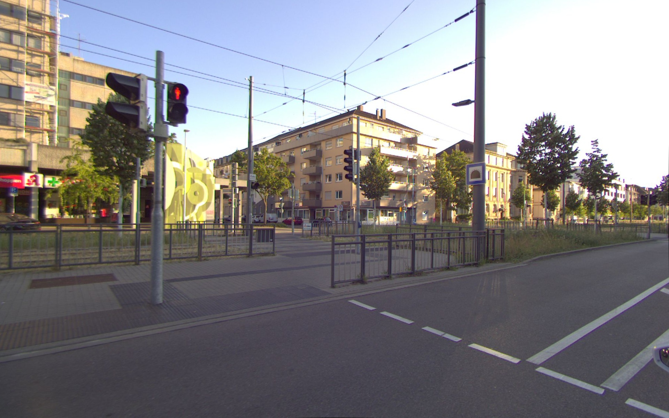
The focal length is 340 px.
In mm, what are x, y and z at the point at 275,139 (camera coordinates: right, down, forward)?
(-13476, -15011, 74577)

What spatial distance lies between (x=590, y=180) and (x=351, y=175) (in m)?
19.9

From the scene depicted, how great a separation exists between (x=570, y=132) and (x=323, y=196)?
4413cm

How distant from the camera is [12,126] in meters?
36.0

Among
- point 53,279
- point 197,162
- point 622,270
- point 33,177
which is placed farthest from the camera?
point 197,162

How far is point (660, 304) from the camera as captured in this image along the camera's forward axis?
18.9 feet

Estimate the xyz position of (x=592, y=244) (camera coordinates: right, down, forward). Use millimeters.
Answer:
(11861, 1486, 15937)

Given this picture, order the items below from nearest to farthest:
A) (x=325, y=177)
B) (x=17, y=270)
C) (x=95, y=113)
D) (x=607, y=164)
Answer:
1. (x=17, y=270)
2. (x=95, y=113)
3. (x=607, y=164)
4. (x=325, y=177)

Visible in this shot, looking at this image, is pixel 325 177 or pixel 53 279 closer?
pixel 53 279

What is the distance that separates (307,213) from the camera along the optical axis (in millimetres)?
62692

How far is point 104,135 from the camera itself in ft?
48.1

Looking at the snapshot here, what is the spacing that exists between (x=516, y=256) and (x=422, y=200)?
52653 mm

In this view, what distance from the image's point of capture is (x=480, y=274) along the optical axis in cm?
818

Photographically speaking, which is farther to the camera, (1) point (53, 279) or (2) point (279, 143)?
(2) point (279, 143)

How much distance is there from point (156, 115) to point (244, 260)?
4.93m

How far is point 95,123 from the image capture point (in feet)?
50.7

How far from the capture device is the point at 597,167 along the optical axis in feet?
75.2

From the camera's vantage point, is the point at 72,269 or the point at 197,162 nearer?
the point at 72,269

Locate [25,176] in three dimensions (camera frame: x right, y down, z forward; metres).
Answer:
(-24.32, -2.63, 26.82)

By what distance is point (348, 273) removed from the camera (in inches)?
300

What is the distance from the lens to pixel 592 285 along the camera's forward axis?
7.21 m

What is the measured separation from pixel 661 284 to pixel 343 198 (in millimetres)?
47619

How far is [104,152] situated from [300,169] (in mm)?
49714
